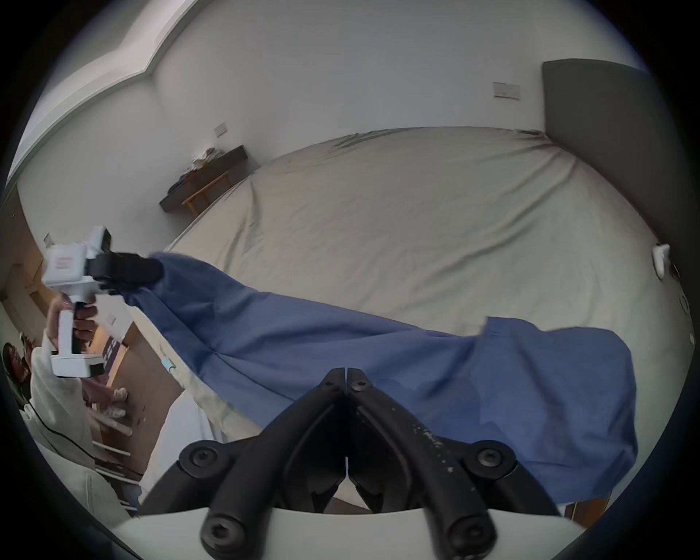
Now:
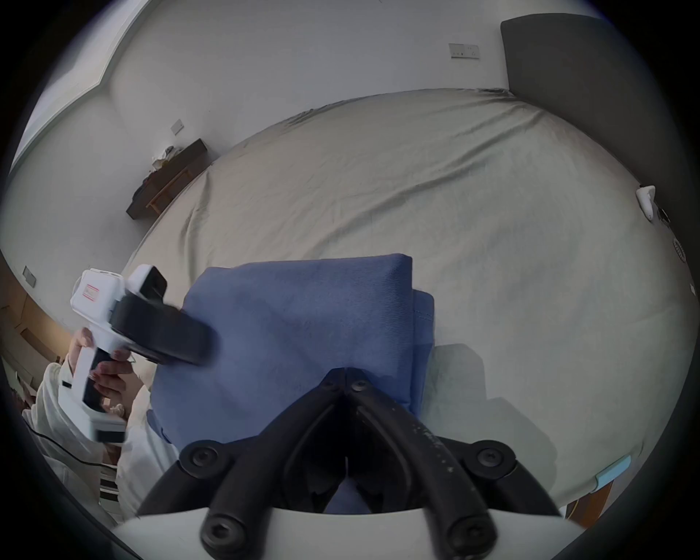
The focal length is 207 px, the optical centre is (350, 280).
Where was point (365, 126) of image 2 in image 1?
[419, 167]
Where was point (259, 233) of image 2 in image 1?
[329, 269]
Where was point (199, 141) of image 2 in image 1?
[241, 148]
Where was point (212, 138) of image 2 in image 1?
[254, 146]
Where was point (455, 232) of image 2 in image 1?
[506, 298]
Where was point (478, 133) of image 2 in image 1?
[523, 192]
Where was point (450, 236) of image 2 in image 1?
[501, 301]
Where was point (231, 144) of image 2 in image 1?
[273, 155]
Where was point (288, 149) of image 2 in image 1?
[342, 178]
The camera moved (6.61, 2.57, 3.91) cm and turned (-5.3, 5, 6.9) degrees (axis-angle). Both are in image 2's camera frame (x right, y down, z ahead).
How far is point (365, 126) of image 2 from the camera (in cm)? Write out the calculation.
Same point in image 1: (419, 167)
Lens distortion: too large to triangulate
Depth ≈ 44.7 cm
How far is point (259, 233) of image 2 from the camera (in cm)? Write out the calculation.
Same point in image 1: (329, 269)
Lens distortion: too large to triangulate
Depth ≈ 26.9 cm
